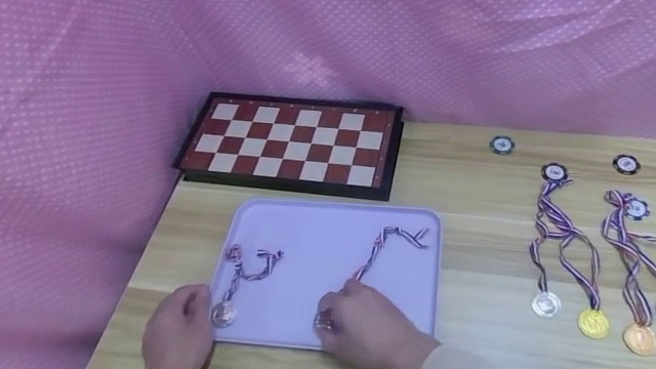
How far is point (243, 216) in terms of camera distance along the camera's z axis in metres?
0.758

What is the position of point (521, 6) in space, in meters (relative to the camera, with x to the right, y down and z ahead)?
(0.216, -0.221, 0.509)

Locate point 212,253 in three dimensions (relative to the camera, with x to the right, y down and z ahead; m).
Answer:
(-0.159, 0.105, 0.748)

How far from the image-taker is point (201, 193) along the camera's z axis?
2.663 ft

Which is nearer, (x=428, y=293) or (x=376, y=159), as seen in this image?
(x=428, y=293)

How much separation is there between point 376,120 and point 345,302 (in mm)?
323

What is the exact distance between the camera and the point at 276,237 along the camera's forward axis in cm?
73.0

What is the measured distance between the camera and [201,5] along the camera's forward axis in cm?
66.7

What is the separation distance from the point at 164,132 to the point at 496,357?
0.594m

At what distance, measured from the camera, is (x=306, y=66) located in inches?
29.43

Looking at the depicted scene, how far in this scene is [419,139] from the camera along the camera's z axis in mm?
794

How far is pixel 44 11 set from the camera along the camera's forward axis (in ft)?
1.825

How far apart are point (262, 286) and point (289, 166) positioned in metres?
0.190

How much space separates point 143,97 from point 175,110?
0.308 ft

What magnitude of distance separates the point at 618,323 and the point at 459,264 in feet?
0.687

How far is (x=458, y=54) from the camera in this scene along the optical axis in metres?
0.618

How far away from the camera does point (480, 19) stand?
0.539 meters

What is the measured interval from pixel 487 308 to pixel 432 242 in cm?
11.8

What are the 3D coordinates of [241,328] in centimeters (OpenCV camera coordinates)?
(-10.8, 20.5, 69.3)
